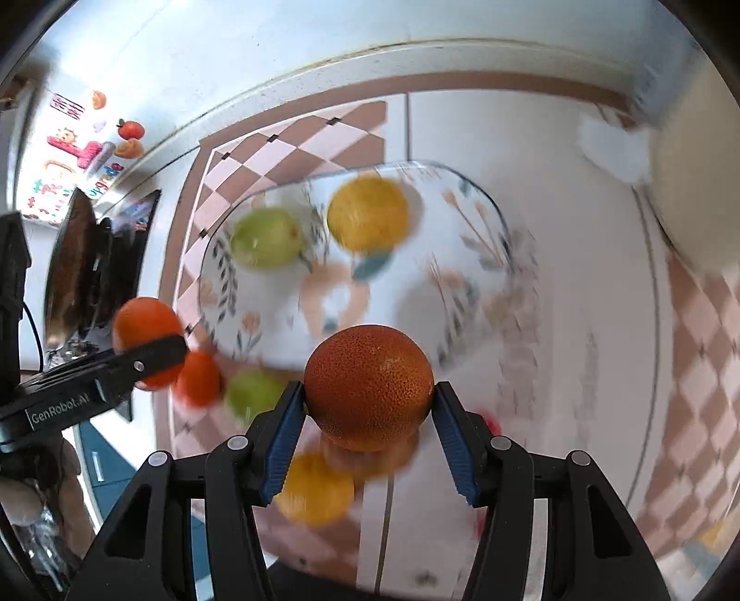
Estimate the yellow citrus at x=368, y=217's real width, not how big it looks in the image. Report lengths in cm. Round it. 5 centimeters
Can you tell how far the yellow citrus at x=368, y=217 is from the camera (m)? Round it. 0.17 meters
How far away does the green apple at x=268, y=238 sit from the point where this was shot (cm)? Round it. 20 centimeters
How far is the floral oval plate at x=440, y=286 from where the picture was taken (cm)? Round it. 20 centimeters
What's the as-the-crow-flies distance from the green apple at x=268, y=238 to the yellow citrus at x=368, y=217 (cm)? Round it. 8 centimeters
